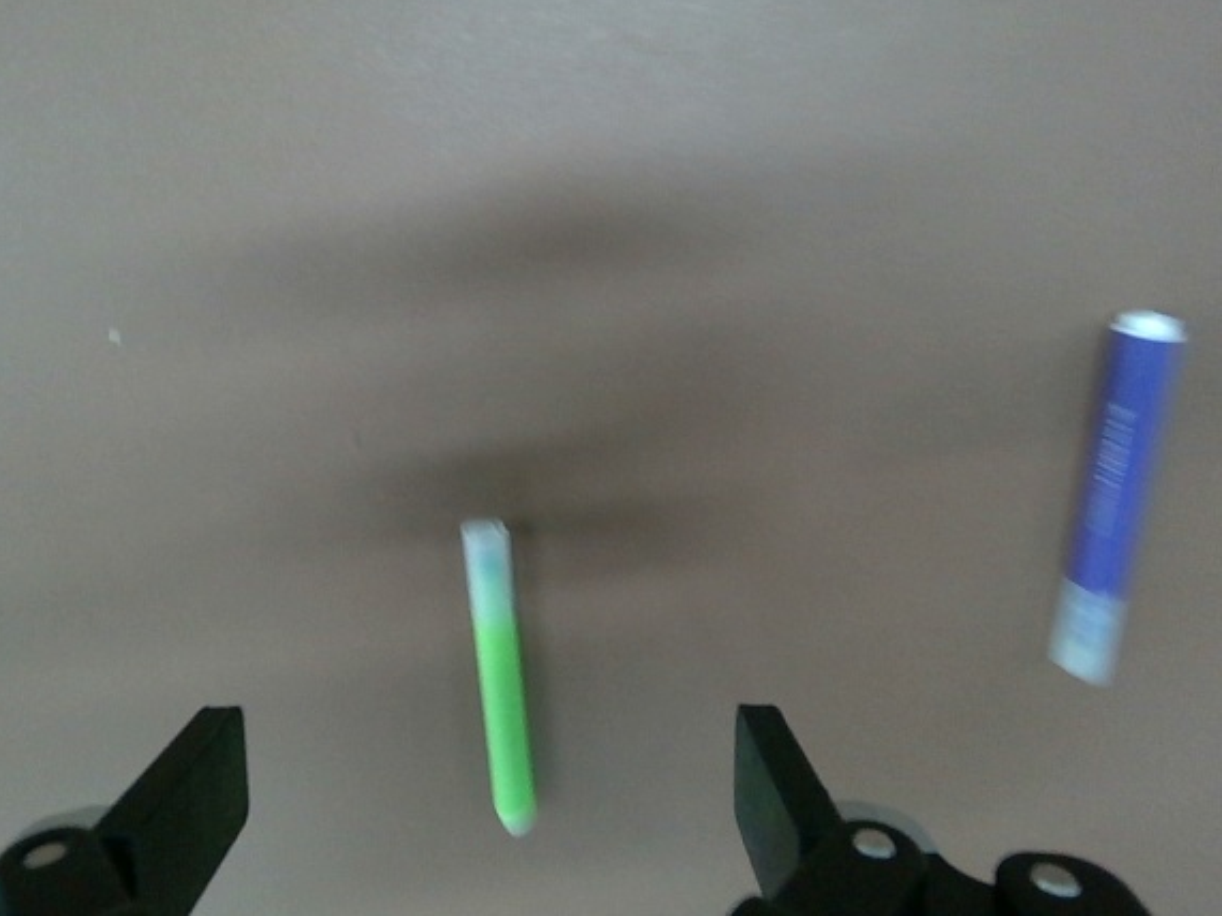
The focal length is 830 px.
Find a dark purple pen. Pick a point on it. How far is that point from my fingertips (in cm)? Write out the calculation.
Where the fingertips would meet: at (491, 725), depth ≈ 16.4 cm
Dark purple pen: at (1113, 495), depth ≈ 27.4 cm
Forward = object depth − fingertip depth = 27.4 − 16.4 = 11.0 cm
Right of the fingertips ≈ 20.0 cm
Down from the fingertips ≈ -3.4 cm
Straight-line distance = √(forward² + right² + down²) = √(11.0² + 20.0² + (-3.4)²) = 23.1 cm
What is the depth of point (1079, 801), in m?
0.328
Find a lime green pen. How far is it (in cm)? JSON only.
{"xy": [497, 675], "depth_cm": 30.8}
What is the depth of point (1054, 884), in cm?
9.4
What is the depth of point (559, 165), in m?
0.248
